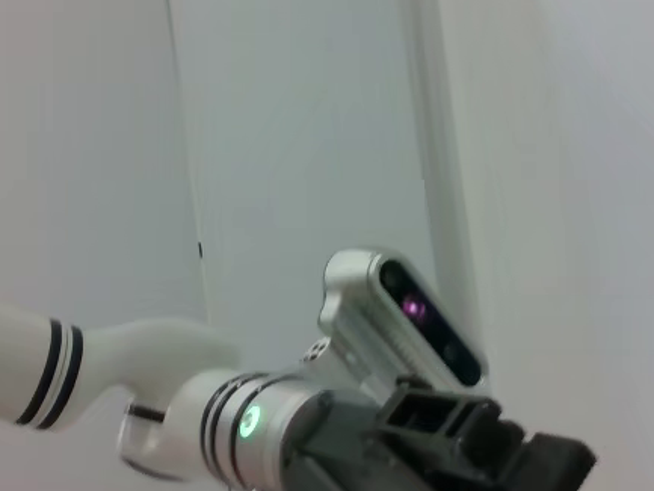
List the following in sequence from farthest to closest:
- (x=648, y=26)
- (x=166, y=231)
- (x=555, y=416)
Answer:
(x=166, y=231) > (x=555, y=416) > (x=648, y=26)

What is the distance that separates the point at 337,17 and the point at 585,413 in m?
0.686

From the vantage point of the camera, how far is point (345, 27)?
136.1cm

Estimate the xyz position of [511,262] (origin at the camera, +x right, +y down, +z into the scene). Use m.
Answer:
(0.234, 0.021, 1.156)

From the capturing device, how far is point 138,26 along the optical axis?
1414 mm

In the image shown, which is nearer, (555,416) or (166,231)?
(555,416)

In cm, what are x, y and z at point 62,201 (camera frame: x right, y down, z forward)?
(-40.5, -6.7, 141.2)

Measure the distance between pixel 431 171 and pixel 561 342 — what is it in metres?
0.386

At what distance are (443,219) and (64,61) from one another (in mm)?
626

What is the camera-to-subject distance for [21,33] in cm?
141.0

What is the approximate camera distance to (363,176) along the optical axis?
1.359 meters

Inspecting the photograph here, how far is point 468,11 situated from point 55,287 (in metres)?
0.739

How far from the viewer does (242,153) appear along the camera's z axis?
54.08 inches

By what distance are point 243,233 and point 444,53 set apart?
1.291ft

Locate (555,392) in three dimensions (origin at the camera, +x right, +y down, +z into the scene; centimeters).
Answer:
(26.9, 17.3, 107.8)

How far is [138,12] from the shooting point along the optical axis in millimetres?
1414

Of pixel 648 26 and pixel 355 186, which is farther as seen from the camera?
pixel 355 186

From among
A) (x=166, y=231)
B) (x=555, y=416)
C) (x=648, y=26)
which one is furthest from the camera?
(x=166, y=231)

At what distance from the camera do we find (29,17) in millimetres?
1410

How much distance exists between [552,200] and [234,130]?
21.25 inches

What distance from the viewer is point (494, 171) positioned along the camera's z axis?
117.2 centimetres

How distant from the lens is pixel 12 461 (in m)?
1.424
